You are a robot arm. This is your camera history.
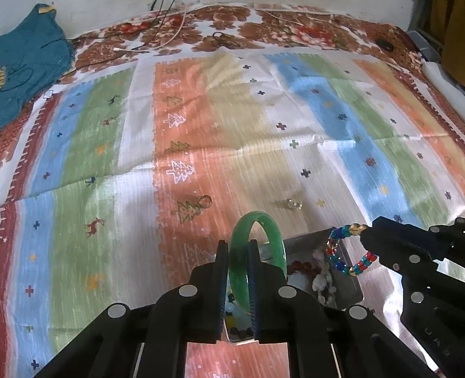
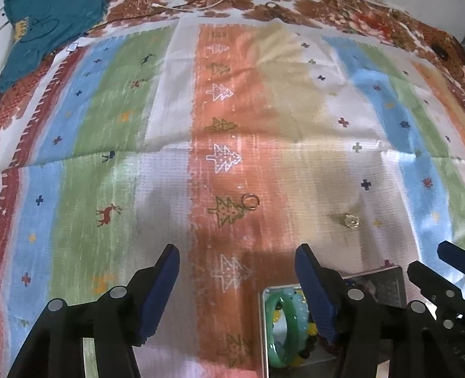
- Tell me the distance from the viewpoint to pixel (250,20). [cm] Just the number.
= 47.4
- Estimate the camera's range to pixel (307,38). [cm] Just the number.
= 44.1
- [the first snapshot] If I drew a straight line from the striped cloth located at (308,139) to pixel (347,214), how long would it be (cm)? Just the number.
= 14.7
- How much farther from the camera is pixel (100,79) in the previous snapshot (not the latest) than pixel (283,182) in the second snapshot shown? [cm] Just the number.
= 24.0
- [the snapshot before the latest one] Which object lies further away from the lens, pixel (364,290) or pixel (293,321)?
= pixel (364,290)
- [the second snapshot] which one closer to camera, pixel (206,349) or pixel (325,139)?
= pixel (206,349)
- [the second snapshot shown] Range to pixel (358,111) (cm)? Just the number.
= 33.2
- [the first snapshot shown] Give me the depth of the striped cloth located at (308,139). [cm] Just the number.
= 37.7
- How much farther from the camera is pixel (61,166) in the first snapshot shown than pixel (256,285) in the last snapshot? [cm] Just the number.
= 12.4
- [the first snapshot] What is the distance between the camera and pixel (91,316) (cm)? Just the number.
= 21.3
